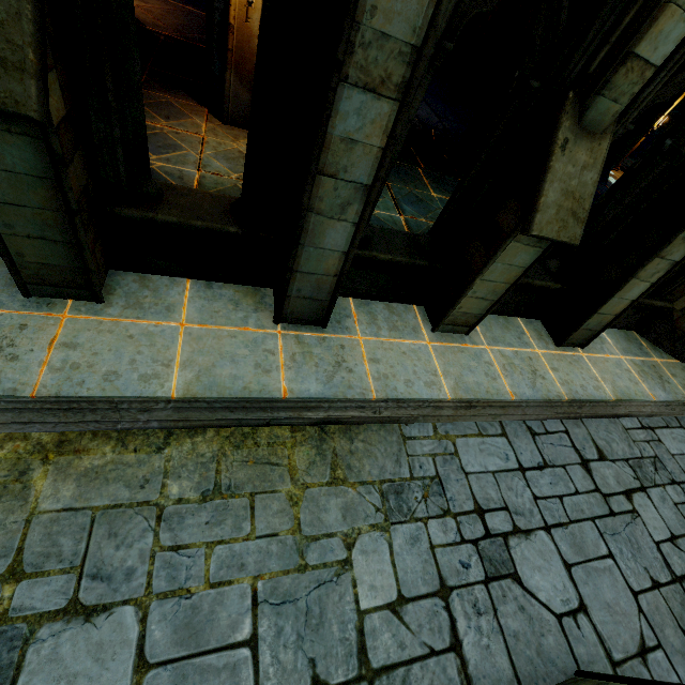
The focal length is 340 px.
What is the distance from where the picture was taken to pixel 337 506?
3.59 m

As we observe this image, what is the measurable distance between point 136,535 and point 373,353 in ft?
10.3

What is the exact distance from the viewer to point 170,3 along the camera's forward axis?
8.84 m

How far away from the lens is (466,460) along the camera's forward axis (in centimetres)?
445

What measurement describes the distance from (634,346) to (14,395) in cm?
986

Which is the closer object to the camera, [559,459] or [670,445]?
[559,459]

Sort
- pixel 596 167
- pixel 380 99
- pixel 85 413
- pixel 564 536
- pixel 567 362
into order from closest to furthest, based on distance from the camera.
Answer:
1. pixel 380 99
2. pixel 85 413
3. pixel 596 167
4. pixel 564 536
5. pixel 567 362

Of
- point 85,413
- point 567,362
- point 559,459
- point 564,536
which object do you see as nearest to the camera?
point 85,413

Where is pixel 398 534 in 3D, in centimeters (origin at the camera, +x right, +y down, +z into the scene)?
(59, 202, 361)

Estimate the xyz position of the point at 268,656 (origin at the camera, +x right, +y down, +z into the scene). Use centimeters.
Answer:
(-59, 250, 272)

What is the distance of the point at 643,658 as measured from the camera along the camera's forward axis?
12.0ft

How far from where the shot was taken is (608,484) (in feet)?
16.3

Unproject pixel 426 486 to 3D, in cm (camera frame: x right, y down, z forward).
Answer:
(99, 170, 405)

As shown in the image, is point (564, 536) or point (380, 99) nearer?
point (380, 99)

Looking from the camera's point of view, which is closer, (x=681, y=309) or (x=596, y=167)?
(x=596, y=167)

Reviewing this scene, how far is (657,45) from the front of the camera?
3.04 meters

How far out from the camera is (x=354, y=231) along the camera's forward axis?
144 inches

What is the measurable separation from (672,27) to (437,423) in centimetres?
445

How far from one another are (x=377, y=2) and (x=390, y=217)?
3543 mm

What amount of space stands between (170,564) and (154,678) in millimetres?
692

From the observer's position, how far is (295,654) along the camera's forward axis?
278cm

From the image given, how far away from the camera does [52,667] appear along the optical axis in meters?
2.35

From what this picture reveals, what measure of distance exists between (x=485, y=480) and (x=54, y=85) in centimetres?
568
